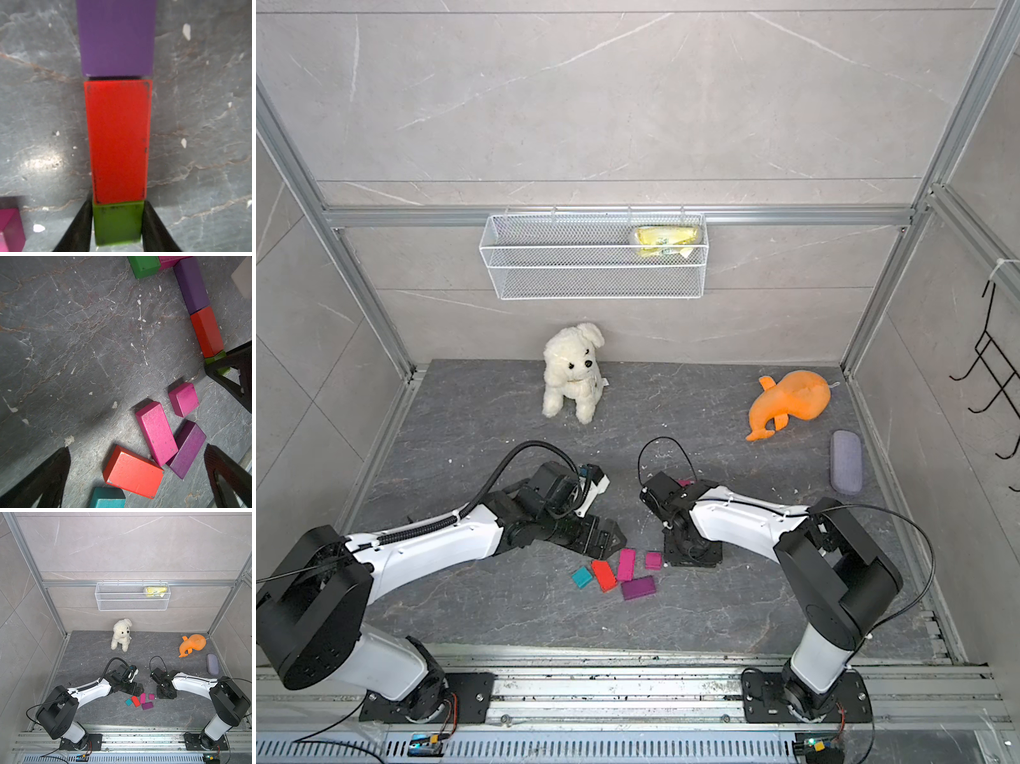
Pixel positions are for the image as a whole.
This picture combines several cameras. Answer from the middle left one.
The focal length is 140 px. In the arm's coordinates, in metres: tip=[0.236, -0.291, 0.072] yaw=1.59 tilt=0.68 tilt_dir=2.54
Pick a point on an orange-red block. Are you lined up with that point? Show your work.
Orange-red block: at (133, 472)
Going straight down, the gripper lands at: (113, 431)
Gap right in the picture ≈ 0.017 m
Gap up in the picture ≈ -0.036 m
Picture right, in the arm's axes = (cos(yaw), sin(yaw)) = (cos(1.59), sin(1.59)) = (-0.019, 1.000)
Picture up, in the arm's axes = (-sin(yaw), cos(yaw)) = (-1.000, -0.019)
Move = gap right × picture right + gap up × picture up = 0.017 × (-0.019, 1.000) + (-0.036) × (-1.000, -0.019) = (0.036, 0.018) m
New position = tip + move = (0.236, -0.291) + (0.036, 0.018) = (0.272, -0.273) m
Length of the move = √(0.036² + 0.018²) = 0.040 m
Lined up (within 0.02 m)? 0.040 ≥ 0.02, so no
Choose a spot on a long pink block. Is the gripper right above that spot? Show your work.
Long pink block: at (156, 432)
Going straight down, the gripper lands at: (113, 431)
Gap right in the picture ≈ 0.044 m
Gap up in the picture ≈ -0.004 m
Picture right, in the arm's axes = (cos(yaw), sin(yaw)) = (cos(1.59), sin(1.59)) = (-0.019, 1.000)
Picture up, in the arm's axes = (-sin(yaw), cos(yaw)) = (-1.000, -0.019)
Move = gap right × picture right + gap up × picture up = 0.044 × (-0.019, 1.000) + (-0.004) × (-1.000, -0.019) = (0.003, 0.044) m
New position = tip + move = (0.236, -0.291) + (0.003, 0.044) = (0.239, -0.247) m
Length of the move = √(0.003² + 0.044²) = 0.044 m
Lined up (within 0.02 m)? 0.044 ≥ 0.02, so no
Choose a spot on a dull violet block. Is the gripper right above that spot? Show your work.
Dull violet block: at (187, 450)
Going straight down, the gripper lands at: (113, 431)
Gap right in the picture ≈ 0.090 m
Gap up in the picture ≈ -0.030 m
Picture right, in the arm's axes = (cos(yaw), sin(yaw)) = (cos(1.59), sin(1.59)) = (-0.019, 1.000)
Picture up, in the arm's axes = (-sin(yaw), cos(yaw)) = (-1.000, -0.019)
Move = gap right × picture right + gap up × picture up = 0.090 × (-0.019, 1.000) + (-0.030) × (-1.000, -0.019) = (0.028, 0.091) m
New position = tip + move = (0.236, -0.291) + (0.028, 0.091) = (0.264, -0.200) m
Length of the move = √(0.028² + 0.091²) = 0.095 m
Lined up (within 0.02 m)? 0.095 ≥ 0.02, so no
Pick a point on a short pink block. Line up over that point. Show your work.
Short pink block: at (184, 398)
Going straight down, the gripper lands at: (113, 431)
Gap right in the picture ≈ 0.084 m
Gap up in the picture ≈ 0.029 m
Picture right, in the arm's axes = (cos(yaw), sin(yaw)) = (cos(1.59), sin(1.59)) = (-0.019, 1.000)
Picture up, in the arm's axes = (-sin(yaw), cos(yaw)) = (-1.000, -0.019)
Move = gap right × picture right + gap up × picture up = 0.084 × (-0.019, 1.000) + 0.029 × (-1.000, -0.019) = (-0.031, 0.083) m
New position = tip + move = (0.236, -0.291) + (-0.031, 0.083) = (0.205, -0.208) m
Length of the move = √((-0.031)² + 0.083²) = 0.089 m
Already lined up (within 0.02 m)? 0.089 ≥ 0.02, so no
